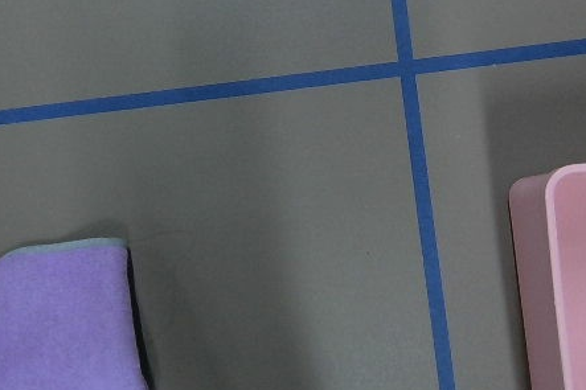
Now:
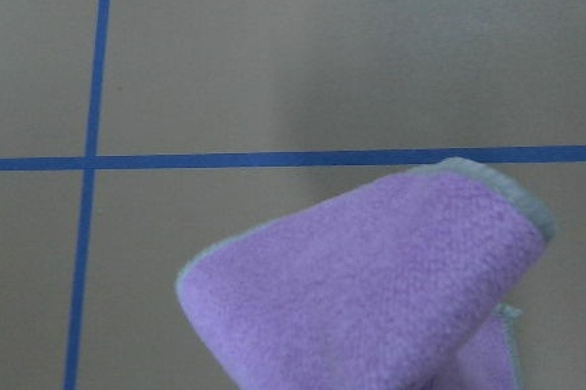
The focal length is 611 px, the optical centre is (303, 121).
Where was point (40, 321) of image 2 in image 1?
out of view
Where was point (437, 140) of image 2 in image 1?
[196, 79]
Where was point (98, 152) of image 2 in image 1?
out of view
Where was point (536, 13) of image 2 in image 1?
out of view
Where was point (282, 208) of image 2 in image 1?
[51, 162]
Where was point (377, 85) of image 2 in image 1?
[135, 30]
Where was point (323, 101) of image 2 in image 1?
[83, 51]
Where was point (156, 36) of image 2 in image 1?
out of view
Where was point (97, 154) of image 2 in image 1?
out of view
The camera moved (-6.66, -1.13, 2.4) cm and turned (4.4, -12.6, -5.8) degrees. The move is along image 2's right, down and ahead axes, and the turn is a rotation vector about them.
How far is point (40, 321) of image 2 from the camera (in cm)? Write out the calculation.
Same point in image 1: out of view, so can't triangulate
Depth by eye ≈ 45.3 cm
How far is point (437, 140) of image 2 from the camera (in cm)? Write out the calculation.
Same point in image 1: (196, 79)
Lens distortion: small
With the camera's turn undone = (196, 79) rotated by (-4.4, 12.6, 5.8) degrees = (334, 123)
Disparity in x = 334 - 437 = -103 px
Pixels from centre = 334 - 303 = 31 px
Depth = (focal length · move right - pixels from centre · move ahead) / disparity = (611 · (-6.66) - 31 · 2.4) / (-103) = (-4069.26 - 74.4) / (-103) = -4143.66 / (-103) = 40.2 cm
